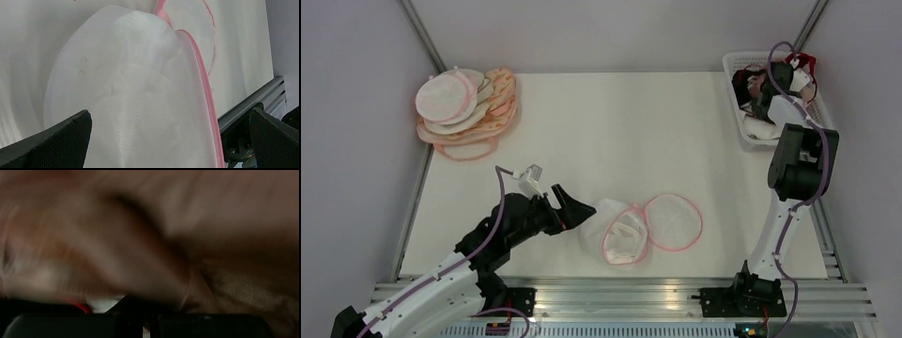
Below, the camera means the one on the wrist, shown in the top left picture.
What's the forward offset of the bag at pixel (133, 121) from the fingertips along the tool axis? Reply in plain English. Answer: In the pointing direction, the distance still to close between the jaws and the bag at pixel (133, 121) is 2.4 centimeters.
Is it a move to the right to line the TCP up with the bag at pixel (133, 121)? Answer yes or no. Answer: no
